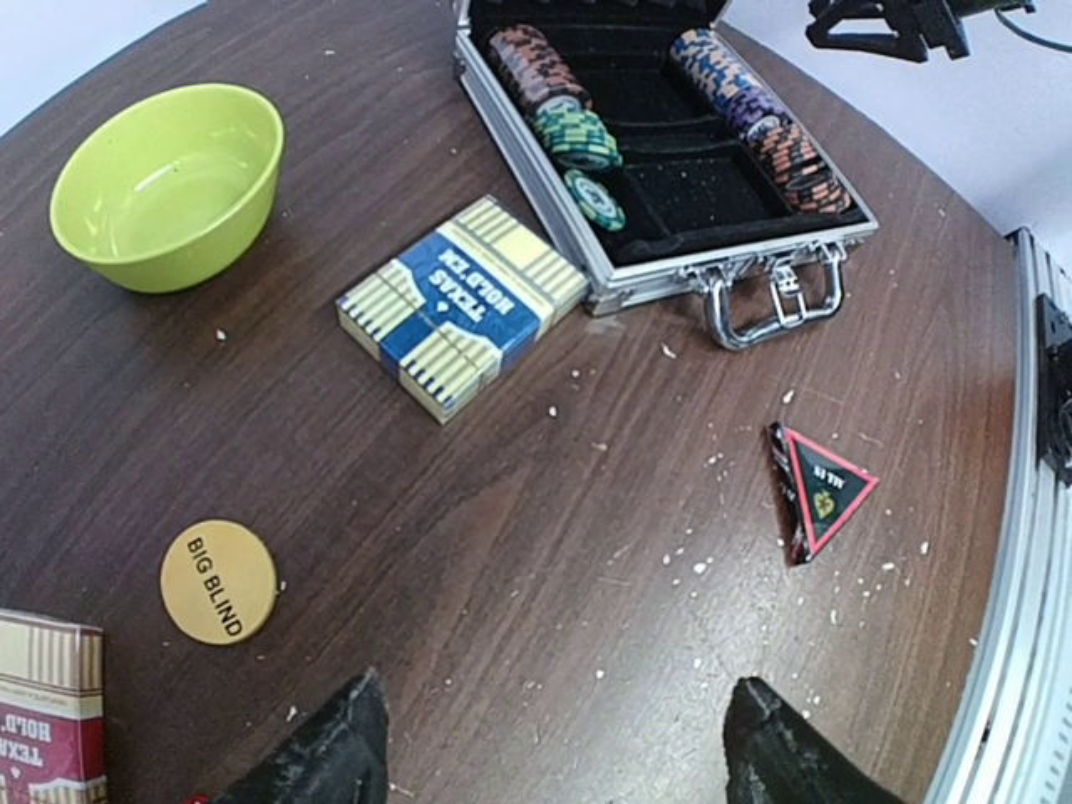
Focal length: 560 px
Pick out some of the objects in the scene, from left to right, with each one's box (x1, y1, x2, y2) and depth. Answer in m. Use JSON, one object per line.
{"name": "green bowl", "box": [50, 84, 285, 293], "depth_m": 0.225}
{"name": "yellow round dealer button", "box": [161, 521, 276, 645], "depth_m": 0.180}
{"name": "silver poker chip case", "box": [454, 0, 878, 350], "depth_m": 0.279}
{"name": "green poker chip", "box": [564, 169, 626, 231], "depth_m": 0.265}
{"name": "brown poker chip", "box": [759, 141, 819, 164], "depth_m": 0.297}
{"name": "brown poker chip", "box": [772, 161, 826, 186], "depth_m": 0.297}
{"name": "brown poker chip", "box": [797, 188, 853, 214], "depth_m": 0.290}

